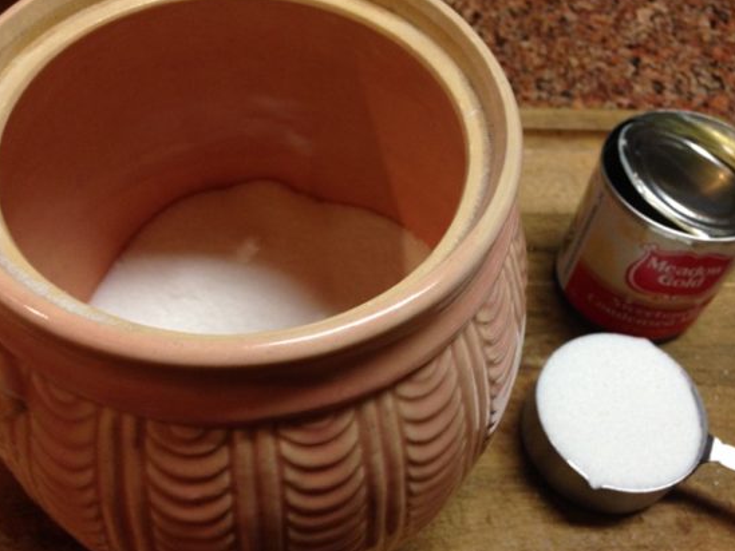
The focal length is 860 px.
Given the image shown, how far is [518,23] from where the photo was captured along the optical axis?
2.19 ft

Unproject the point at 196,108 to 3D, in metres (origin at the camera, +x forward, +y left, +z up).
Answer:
(0.44, 0.09, 0.09)

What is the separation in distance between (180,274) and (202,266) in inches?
0.5

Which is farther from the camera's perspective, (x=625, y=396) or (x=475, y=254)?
(x=625, y=396)

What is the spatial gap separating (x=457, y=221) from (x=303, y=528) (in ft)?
0.38

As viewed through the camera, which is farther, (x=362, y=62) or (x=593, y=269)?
(x=593, y=269)

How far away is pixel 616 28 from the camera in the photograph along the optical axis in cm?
67

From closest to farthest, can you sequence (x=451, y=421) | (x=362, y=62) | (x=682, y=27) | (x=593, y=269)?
1. (x=451, y=421)
2. (x=362, y=62)
3. (x=593, y=269)
4. (x=682, y=27)

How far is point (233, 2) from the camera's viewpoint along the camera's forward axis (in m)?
0.39

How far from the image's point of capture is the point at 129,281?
1.48ft

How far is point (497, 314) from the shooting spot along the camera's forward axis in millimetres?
308

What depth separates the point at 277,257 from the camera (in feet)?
1.55

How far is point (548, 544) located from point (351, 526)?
0.15 meters

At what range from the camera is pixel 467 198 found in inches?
11.8

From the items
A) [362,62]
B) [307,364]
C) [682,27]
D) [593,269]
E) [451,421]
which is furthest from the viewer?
[682,27]

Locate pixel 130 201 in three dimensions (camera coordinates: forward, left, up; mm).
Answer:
(459, 126, 39)

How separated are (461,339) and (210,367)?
0.09m

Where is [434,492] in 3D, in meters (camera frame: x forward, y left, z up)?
(0.31, -0.02, -0.08)

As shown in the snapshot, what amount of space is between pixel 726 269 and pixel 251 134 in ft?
0.85

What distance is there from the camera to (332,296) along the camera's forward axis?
451mm

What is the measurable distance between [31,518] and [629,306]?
326mm

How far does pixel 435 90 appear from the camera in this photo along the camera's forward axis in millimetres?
355
